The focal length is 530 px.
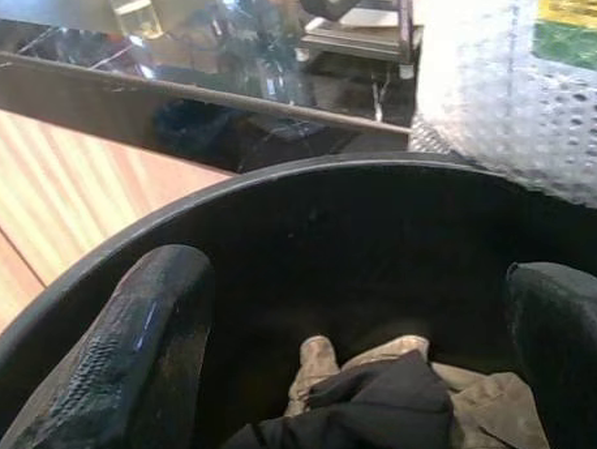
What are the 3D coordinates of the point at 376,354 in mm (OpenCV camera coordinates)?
(47, 79, 319)

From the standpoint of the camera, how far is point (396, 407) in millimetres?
261

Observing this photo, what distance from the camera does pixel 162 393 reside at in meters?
0.070

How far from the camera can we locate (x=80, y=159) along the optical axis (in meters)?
0.801

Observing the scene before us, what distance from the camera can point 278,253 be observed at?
0.278 metres

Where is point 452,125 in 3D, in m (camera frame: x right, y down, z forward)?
(0.071, -0.045, 0.239)

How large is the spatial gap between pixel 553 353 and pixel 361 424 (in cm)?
19.1

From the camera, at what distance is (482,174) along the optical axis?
240 millimetres

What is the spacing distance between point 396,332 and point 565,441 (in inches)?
9.37

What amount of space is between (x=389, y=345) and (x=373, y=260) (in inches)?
2.45

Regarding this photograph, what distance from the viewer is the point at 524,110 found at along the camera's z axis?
203 mm

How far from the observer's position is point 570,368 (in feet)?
0.259

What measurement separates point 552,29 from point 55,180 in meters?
0.846

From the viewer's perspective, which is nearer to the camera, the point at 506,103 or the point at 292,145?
the point at 506,103

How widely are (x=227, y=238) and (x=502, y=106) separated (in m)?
0.138

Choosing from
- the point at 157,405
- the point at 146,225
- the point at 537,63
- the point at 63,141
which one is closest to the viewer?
the point at 157,405

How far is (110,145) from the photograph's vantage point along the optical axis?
729 millimetres

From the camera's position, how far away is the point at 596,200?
0.213 m

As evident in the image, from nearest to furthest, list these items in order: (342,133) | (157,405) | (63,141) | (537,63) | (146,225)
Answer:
(157,405) → (537,63) → (146,225) → (342,133) → (63,141)

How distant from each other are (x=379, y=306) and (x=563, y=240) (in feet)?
0.366

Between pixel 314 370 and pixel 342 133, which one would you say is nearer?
pixel 314 370

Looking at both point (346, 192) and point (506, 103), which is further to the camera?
point (346, 192)

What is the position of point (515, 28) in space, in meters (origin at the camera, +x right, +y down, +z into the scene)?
(0.077, -0.070, 0.183)
